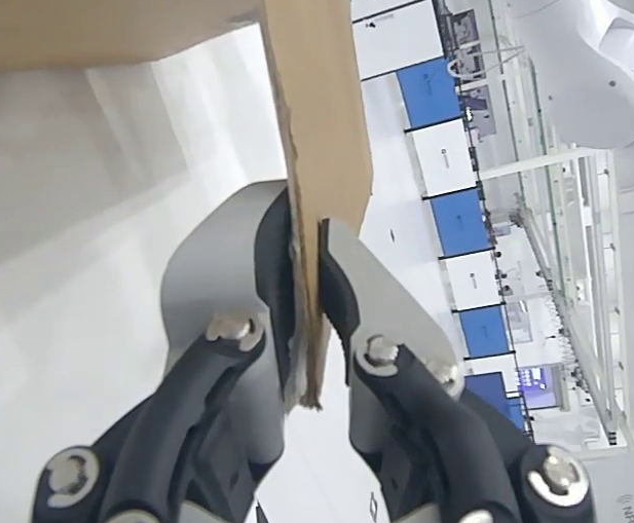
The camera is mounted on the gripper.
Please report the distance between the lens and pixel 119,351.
roughly 12.2 inches
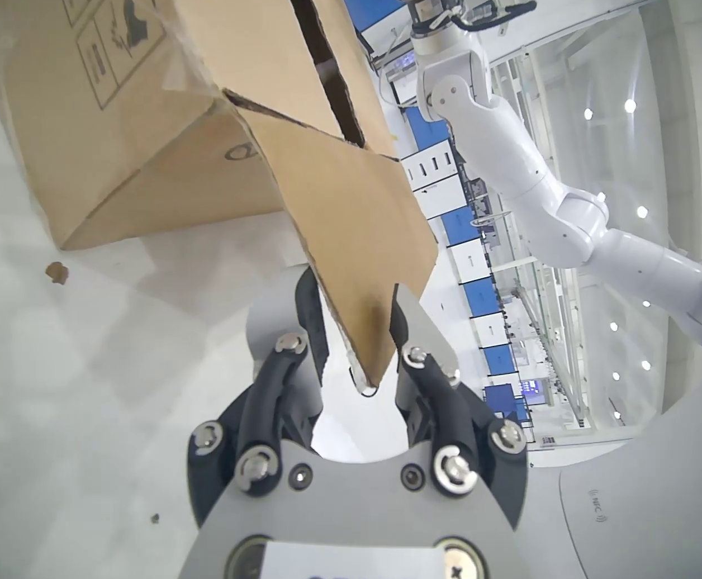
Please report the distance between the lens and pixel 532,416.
roughly 286.9 inches
